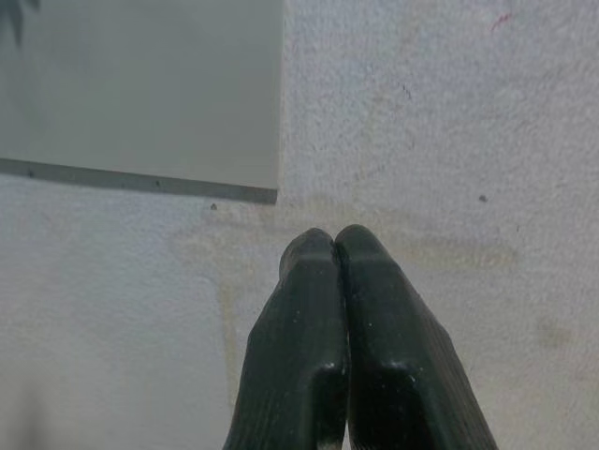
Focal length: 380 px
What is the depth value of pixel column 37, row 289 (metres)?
0.248
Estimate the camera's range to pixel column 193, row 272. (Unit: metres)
0.215
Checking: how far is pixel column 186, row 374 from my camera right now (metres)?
0.254
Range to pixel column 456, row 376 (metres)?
0.059
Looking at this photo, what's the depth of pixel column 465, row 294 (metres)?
0.185
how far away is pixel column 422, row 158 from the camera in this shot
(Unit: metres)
0.161
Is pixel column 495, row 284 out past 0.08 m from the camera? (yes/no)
Yes.
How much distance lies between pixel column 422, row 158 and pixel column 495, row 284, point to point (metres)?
0.072
